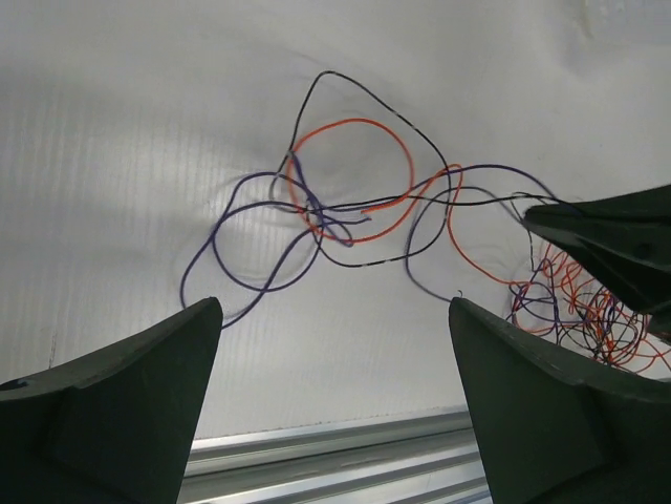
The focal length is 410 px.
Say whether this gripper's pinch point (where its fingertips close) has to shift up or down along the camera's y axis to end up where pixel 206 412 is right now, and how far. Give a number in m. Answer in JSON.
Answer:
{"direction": "down", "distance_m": 0.072}

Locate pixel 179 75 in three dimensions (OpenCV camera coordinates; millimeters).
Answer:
(-70, -93, 200)

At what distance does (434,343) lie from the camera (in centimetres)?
32.4

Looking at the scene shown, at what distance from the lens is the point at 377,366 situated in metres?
0.300

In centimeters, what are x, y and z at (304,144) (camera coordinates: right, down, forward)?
(-1.0, -7.0, 23.8)

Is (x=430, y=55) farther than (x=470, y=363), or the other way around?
(x=430, y=55)

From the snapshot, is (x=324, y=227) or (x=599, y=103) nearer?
(x=324, y=227)

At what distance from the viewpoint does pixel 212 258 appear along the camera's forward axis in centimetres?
22.7

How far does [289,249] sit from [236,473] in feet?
0.493

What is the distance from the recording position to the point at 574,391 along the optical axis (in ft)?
0.220

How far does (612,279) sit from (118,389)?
0.229m

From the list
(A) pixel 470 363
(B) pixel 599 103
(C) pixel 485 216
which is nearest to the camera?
(A) pixel 470 363

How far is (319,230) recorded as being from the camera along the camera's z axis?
254 mm

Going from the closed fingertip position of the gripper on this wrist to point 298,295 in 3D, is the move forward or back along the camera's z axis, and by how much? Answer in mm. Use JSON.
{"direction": "forward", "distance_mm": 107}

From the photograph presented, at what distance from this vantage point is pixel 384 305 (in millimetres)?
291

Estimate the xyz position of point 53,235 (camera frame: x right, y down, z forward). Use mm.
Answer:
(-124, -13, 189)

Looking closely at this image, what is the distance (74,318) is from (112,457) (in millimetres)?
147

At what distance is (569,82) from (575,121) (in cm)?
3.5

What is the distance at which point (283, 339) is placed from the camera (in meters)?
0.258

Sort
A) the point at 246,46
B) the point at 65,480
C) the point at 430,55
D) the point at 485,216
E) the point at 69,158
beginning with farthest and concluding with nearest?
the point at 485,216 → the point at 430,55 → the point at 246,46 → the point at 69,158 → the point at 65,480

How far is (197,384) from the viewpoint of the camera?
12.4 cm

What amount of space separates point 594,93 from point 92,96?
1.353 feet

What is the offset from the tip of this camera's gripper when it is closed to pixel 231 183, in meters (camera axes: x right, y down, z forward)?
(-0.048, -0.061, 0.073)

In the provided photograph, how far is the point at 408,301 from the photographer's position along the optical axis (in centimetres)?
30.1

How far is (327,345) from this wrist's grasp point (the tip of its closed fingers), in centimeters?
13.2

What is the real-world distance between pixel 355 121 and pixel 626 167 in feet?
1.128
